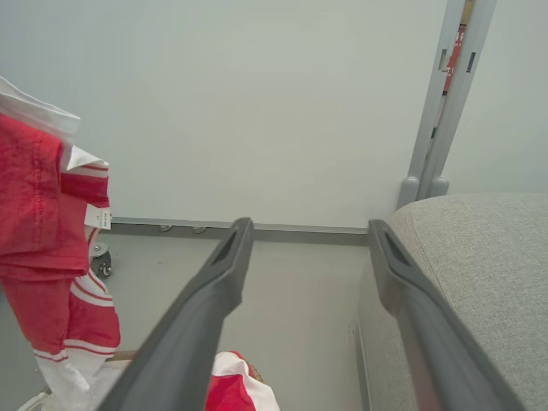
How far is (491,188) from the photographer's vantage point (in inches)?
25.89

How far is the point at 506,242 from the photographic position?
10.92 inches

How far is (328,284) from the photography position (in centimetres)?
71.8

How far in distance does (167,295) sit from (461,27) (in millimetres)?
850

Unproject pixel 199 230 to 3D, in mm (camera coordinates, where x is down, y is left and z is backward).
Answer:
(78, 231, -921)

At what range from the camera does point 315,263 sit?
78.1 cm

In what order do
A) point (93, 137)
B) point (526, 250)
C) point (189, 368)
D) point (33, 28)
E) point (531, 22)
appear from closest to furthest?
point (189, 368) → point (526, 250) → point (531, 22) → point (33, 28) → point (93, 137)

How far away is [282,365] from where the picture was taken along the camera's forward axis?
0.55m

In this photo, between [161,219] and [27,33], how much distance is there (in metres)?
0.49

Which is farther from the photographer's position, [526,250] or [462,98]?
[462,98]

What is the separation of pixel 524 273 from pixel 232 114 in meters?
0.59

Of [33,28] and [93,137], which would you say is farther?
[93,137]

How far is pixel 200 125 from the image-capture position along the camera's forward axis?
2.242 feet

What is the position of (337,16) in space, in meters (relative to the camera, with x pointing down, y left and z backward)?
(-0.347, -0.117, -0.537)

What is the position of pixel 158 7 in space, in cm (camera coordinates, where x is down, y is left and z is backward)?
(-37.1, 21.6, -57.2)

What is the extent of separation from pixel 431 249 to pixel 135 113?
26.50 inches

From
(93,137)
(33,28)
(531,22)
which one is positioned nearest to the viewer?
(531,22)

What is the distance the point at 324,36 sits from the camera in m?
0.56

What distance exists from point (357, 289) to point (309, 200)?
10.14 inches

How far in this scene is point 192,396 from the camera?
62 millimetres

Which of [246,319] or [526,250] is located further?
[246,319]

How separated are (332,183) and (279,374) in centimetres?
44.5

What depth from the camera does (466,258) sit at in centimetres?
27.9
